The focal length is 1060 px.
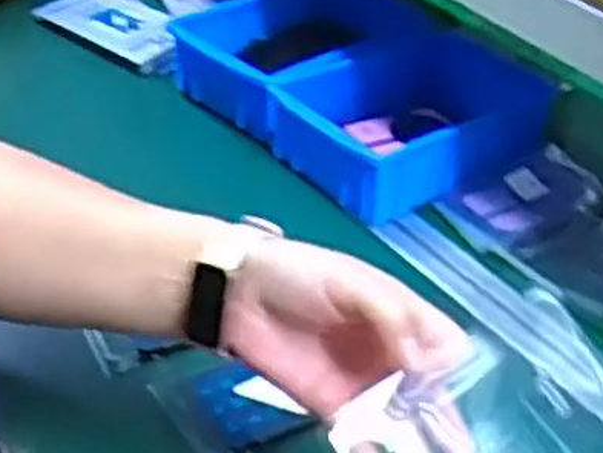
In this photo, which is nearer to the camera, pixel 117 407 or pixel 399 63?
pixel 117 407

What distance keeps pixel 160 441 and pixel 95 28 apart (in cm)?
47.7

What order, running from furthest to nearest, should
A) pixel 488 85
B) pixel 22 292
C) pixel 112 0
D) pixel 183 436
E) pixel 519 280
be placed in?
pixel 112 0 → pixel 488 85 → pixel 519 280 → pixel 183 436 → pixel 22 292

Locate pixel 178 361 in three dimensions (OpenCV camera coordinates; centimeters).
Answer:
(-7.3, 8.1, 63.9)

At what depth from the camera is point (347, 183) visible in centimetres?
76.4

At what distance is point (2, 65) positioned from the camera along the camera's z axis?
0.984 metres

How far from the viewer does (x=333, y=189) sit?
774mm

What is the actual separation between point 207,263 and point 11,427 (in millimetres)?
173

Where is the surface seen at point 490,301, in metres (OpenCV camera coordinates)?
(0.125, 0.050, 0.697)

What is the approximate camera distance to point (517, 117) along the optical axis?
0.809 m

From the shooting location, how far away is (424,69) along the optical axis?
35.23 inches

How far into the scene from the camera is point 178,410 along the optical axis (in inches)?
24.05

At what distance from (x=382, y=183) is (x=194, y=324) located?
0.263 meters

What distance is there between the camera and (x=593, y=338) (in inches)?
26.05

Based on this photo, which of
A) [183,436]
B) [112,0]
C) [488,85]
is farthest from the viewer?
[112,0]

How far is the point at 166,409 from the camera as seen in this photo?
61.2 centimetres

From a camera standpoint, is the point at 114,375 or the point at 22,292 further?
the point at 114,375

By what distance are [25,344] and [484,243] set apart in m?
0.310

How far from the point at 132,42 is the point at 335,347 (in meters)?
0.515

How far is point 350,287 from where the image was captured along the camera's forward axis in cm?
48.0

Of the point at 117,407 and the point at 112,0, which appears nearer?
the point at 117,407

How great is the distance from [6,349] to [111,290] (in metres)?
0.145

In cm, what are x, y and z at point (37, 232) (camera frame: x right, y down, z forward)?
(-13.3, 0.3, 54.2)
